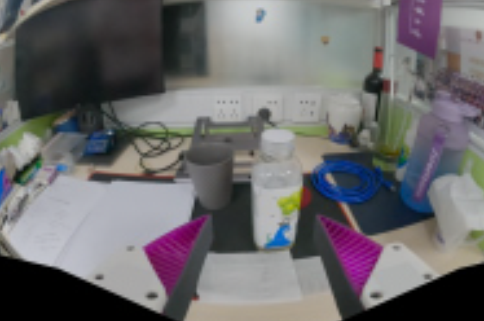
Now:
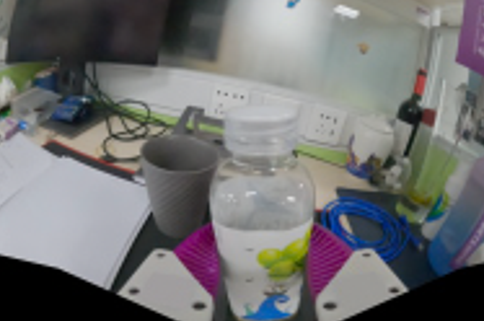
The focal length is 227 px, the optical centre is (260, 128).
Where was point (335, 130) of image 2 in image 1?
[314, 111]
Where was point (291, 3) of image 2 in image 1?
[259, 18]
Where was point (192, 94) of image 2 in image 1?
[198, 107]
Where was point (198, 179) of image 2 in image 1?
[224, 168]
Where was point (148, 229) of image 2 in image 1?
[197, 209]
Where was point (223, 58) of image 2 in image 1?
[214, 73]
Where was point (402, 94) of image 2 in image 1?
[365, 69]
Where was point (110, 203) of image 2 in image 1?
[164, 201]
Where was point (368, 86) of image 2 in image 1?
[335, 69]
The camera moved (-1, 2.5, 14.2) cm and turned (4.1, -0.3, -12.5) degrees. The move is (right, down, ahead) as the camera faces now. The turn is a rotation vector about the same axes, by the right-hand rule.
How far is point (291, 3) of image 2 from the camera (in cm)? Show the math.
Match in image 1: (259, 18)
Lens distortion: too large to triangulate
Depth: about 45.8 cm
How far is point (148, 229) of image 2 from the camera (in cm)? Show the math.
Match in image 1: (197, 209)
Lens distortion: too large to triangulate
Depth: about 23.2 cm
